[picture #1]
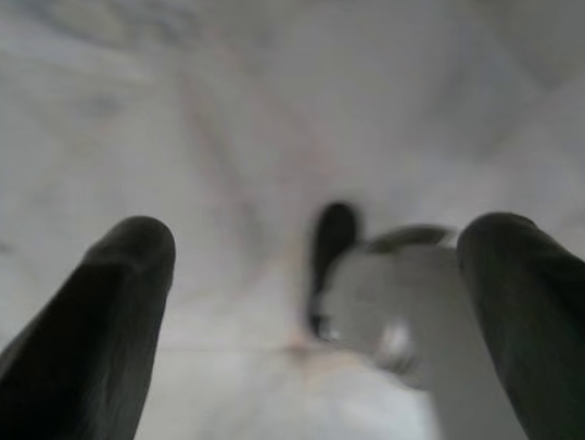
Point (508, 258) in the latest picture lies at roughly 84 millimetres from the camera.
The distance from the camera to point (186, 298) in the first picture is 585 millimetres.
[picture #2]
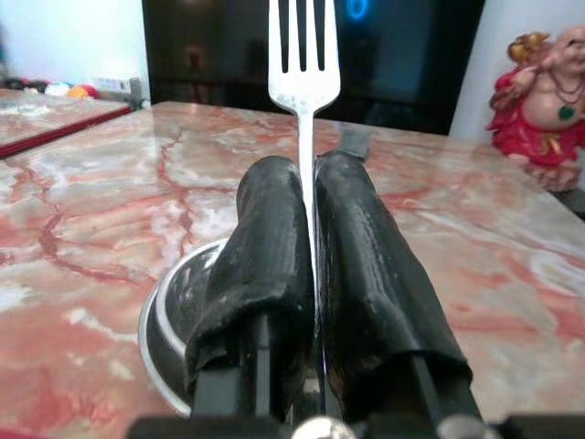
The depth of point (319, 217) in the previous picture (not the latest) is 588 millimetres.
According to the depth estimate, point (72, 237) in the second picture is 390 millimetres from the camera.
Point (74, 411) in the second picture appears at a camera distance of 226 millimetres.
